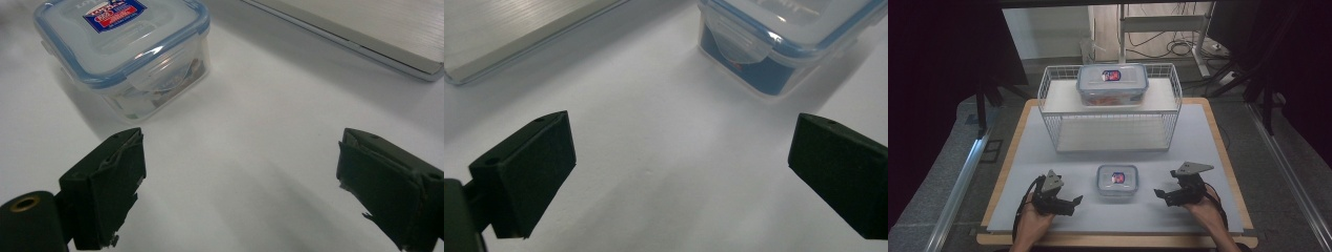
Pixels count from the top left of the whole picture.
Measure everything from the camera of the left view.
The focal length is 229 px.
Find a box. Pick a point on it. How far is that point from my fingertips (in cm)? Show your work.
Where the fingertips would meet: pixel (239, 138), depth ≈ 11.2 cm
Box: pixel (126, 47), depth ≈ 13.9 cm
Forward = object depth − fingertip depth = 13.9 − 11.2 = 2.7 cm
Right of the fingertips ≈ -6.7 cm
Down from the fingertips ≈ -5.4 cm
Total distance = √(forward² + right² + down²) = √(2.7² + (-6.7)² + (-5.4)²) = 9.0 cm
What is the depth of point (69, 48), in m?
0.144
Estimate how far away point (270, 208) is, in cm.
12.9
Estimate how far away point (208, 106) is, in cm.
17.2
